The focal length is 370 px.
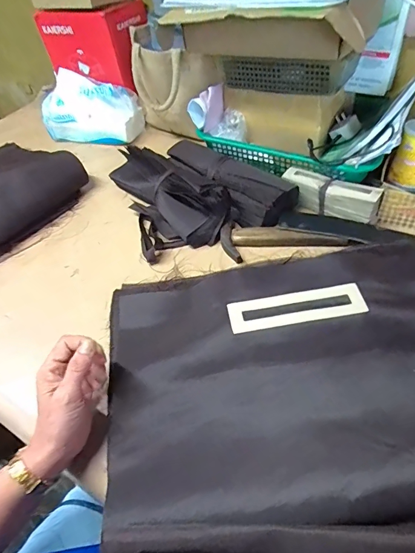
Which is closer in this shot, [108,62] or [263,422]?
[263,422]

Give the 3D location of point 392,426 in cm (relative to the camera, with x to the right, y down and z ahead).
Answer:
(17.9, 14.5, 36.3)

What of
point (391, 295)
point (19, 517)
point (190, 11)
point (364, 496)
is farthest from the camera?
point (190, 11)

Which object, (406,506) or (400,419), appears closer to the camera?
(406,506)

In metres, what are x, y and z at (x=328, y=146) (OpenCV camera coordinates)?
(0.227, -0.244, 0.701)

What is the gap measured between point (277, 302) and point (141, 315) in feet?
0.58

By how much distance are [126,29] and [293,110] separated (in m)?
0.44

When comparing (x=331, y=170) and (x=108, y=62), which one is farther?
(x=108, y=62)

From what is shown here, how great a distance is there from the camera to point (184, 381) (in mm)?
419

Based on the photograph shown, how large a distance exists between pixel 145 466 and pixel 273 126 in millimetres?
639

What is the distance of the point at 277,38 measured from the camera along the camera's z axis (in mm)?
621

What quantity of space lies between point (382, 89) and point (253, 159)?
282mm

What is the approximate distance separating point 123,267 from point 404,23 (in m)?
0.63

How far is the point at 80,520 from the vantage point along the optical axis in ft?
1.47

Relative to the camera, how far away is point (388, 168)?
2.128ft

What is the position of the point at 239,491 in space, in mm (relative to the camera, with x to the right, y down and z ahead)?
(29, 196, 342)

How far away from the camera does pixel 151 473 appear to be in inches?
14.07

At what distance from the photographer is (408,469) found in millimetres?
340

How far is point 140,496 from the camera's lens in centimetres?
34.2

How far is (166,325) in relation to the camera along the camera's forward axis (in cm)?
47.3

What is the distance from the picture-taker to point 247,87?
0.68 meters

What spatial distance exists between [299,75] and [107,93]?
461 mm

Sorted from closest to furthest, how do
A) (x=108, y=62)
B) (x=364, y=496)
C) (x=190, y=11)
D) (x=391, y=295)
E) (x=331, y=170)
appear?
(x=364, y=496)
(x=391, y=295)
(x=190, y=11)
(x=331, y=170)
(x=108, y=62)
